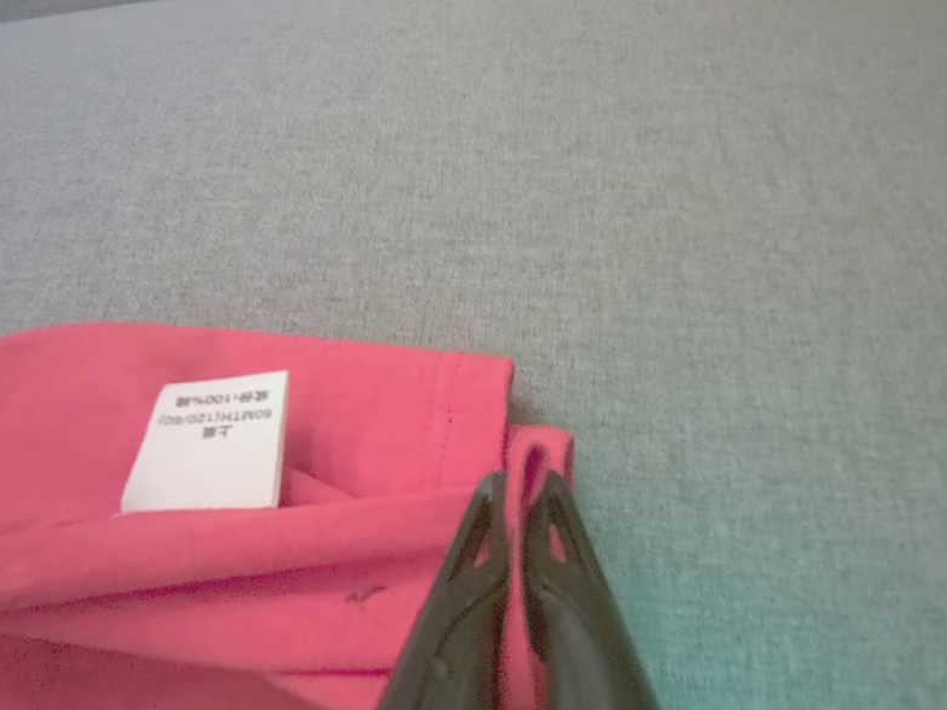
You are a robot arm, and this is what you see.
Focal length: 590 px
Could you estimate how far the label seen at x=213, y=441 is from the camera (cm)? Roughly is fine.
11 centimetres
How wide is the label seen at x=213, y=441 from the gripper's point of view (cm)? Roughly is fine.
3 centimetres
